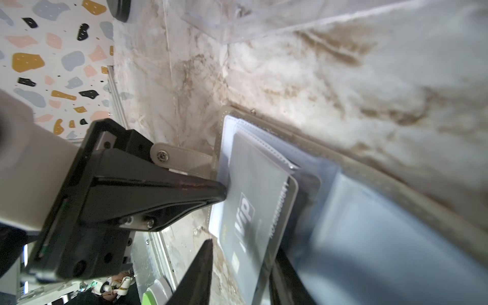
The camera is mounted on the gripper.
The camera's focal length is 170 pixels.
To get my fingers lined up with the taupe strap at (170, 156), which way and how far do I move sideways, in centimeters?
6.0 centimeters to the left.

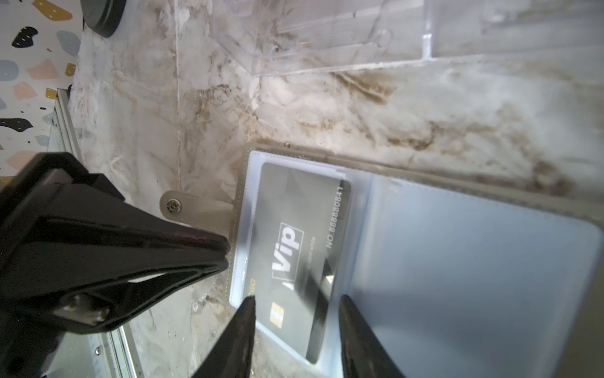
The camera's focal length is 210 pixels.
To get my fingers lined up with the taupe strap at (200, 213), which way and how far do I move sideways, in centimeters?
6.6 centimeters to the left.

